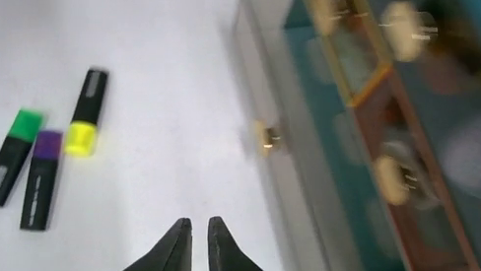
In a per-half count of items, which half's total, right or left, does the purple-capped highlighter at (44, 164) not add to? right
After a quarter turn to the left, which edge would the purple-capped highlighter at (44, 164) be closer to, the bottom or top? bottom
